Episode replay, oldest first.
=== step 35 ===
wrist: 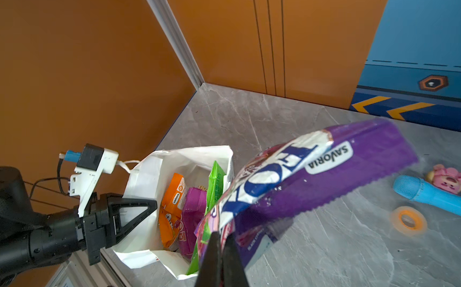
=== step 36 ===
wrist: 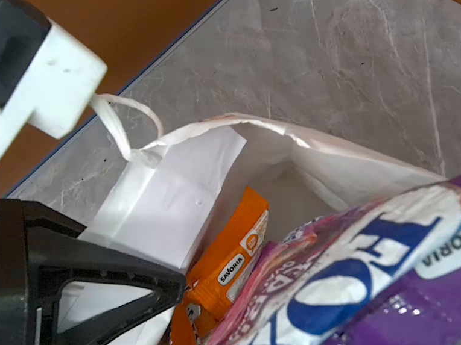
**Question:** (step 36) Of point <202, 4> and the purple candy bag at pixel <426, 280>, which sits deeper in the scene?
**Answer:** Point <202, 4>.

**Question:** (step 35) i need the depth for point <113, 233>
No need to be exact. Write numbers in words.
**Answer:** Ten inches.

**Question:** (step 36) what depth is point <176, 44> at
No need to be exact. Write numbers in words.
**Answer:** Twenty-six inches.

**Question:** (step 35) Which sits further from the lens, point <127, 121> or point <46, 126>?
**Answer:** Point <127, 121>.

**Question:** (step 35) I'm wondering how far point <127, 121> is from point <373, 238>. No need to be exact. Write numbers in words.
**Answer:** Thirty inches.

